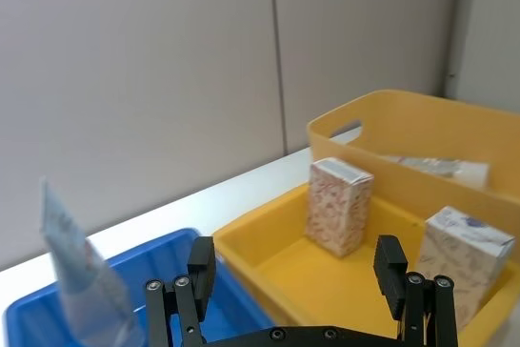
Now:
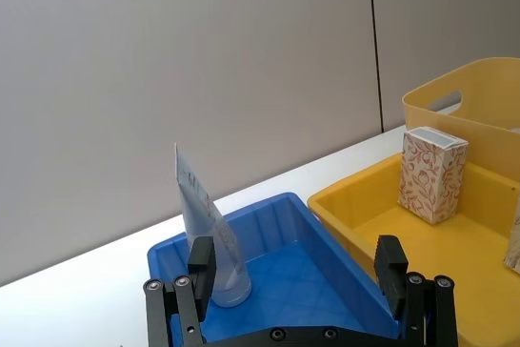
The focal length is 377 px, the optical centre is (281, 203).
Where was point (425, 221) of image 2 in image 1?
[332, 254]
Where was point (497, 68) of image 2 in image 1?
[393, 100]
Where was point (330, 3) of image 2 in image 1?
[232, 20]
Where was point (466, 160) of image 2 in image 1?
[371, 194]
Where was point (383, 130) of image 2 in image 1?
[286, 153]
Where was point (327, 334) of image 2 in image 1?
on the gripper
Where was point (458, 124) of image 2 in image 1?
[363, 157]
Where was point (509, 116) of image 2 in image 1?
[403, 146]
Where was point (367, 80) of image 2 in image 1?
[270, 102]
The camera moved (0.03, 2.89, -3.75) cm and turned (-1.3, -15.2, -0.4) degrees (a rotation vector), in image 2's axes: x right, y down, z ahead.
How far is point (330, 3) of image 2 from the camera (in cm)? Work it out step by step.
In image 1: (232, 20)
Lens distortion: small
With the camera's turn undone = (232, 20) rotated by (1.3, 15.2, 0.4) degrees = (334, 9)
Shift in y = 9 - 3 = 6 px, too small to triangulate
Depth ≈ 52.6 cm
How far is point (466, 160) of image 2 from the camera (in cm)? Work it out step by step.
In image 1: (371, 194)
Lens distortion: small
With the camera's turn undone = (371, 194) rotated by (1.3, 15.2, 0.4) degrees = (487, 185)
Shift in y = 185 - 160 = 25 px
Pixels from centre = 185 - 203 = -18 px
Depth = (focal length × move down - pixels from centre × move ahead) / shift = (377 × 2.89 - (-18) × (-3.75)) / 25 = (1089.53 - 67.5) / 25 = 1022.03 / 25 = 40.9 cm
